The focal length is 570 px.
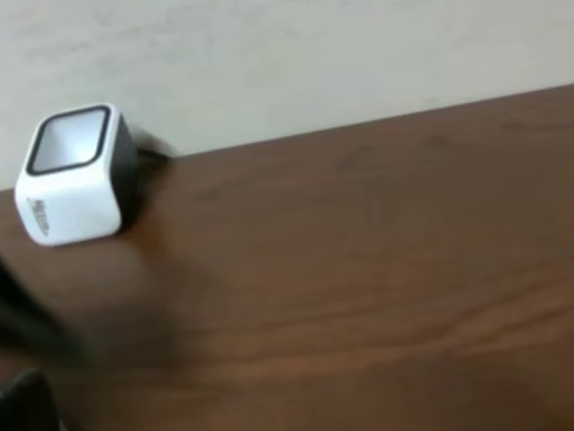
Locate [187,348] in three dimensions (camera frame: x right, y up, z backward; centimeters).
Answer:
(-6.2, -8.4, -36.4)

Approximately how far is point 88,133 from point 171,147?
4.59 inches

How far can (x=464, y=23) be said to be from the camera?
0.545m

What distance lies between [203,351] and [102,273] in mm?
149

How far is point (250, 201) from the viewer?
50.7 cm

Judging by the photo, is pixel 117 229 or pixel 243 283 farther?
pixel 117 229

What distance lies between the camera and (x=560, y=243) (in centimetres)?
36.1

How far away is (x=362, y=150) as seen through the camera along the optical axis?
0.541m

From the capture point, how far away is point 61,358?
0.384 metres

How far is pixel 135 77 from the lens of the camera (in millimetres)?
592

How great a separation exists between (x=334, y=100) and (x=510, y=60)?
0.185 meters

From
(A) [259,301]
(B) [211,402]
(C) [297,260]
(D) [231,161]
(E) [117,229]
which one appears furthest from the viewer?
(D) [231,161]

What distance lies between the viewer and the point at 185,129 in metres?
0.619

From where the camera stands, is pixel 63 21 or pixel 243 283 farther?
pixel 63 21

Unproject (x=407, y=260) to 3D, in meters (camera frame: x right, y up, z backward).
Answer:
(0.083, -0.031, -0.383)

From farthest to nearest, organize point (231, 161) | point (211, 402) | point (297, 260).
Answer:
point (231, 161) → point (297, 260) → point (211, 402)

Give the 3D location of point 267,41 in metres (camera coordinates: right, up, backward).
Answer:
(-0.018, 0.174, -0.565)

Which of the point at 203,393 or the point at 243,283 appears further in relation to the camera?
the point at 243,283

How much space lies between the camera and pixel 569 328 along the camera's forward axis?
299mm

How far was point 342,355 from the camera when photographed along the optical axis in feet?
1.070

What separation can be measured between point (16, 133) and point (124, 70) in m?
0.147

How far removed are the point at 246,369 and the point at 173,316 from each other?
0.081 m

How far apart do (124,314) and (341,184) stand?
208mm
